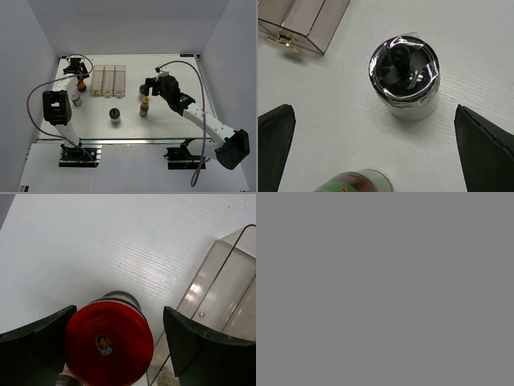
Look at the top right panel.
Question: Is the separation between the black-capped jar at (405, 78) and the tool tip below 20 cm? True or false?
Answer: true

